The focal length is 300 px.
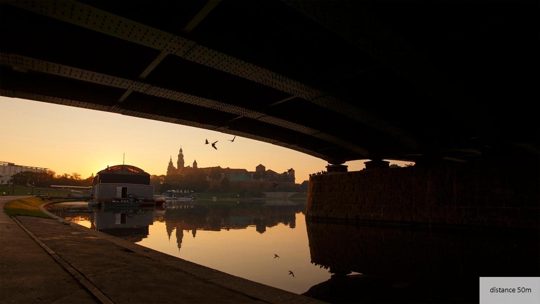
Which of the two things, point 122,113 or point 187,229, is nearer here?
point 122,113

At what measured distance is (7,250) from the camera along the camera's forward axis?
8.18m

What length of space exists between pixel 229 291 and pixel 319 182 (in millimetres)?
24501

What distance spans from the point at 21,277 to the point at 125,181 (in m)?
60.0

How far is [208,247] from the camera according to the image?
13930 millimetres

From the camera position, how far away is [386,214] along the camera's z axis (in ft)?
76.1

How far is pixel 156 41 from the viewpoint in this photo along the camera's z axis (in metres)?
8.25

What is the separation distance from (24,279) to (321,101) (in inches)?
426

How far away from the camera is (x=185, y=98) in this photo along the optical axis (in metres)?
12.4

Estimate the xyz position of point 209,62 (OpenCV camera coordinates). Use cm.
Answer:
(-184, -274, 933)

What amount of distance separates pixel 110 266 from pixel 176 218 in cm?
2498

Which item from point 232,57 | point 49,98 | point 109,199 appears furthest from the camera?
point 109,199

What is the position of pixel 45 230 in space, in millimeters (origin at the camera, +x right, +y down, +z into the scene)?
(-10043, 3509, 13633)

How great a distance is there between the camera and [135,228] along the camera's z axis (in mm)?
21844

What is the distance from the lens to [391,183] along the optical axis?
2331cm

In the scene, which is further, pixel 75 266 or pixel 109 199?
pixel 109 199

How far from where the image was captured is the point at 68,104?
41.3 ft

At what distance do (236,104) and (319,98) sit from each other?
3.72 metres

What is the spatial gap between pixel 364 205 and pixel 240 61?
19051 mm

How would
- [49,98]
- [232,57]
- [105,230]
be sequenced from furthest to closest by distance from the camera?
1. [105,230]
2. [49,98]
3. [232,57]

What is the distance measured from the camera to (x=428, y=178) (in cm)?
2131

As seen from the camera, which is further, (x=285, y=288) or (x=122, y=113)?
(x=122, y=113)

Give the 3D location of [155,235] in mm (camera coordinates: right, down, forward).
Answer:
(-6599, 4841, 17594)
